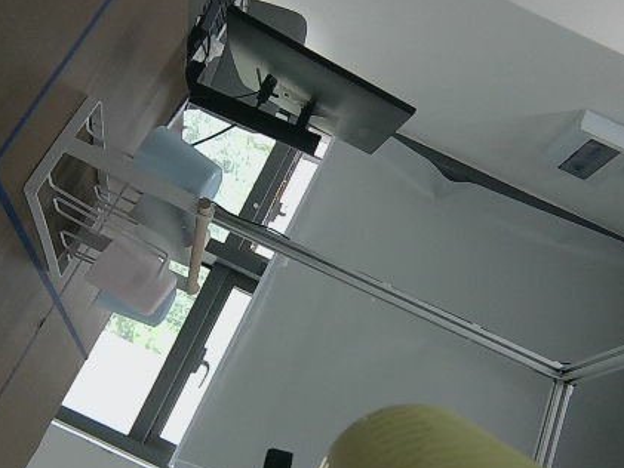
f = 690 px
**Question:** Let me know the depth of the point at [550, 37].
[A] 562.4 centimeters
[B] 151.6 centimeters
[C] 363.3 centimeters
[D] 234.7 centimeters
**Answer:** [D]

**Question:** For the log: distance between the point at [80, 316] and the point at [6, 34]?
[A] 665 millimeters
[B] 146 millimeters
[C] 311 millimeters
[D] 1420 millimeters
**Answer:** [A]

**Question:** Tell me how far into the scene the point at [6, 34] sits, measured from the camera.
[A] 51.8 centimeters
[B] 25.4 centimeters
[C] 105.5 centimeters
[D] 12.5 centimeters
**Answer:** [A]

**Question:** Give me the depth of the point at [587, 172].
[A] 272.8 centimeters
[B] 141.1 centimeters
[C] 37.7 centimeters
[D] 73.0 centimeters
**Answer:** [A]

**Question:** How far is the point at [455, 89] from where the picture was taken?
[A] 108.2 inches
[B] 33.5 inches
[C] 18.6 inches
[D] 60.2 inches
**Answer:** [A]

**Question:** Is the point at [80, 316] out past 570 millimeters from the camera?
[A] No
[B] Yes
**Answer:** [B]

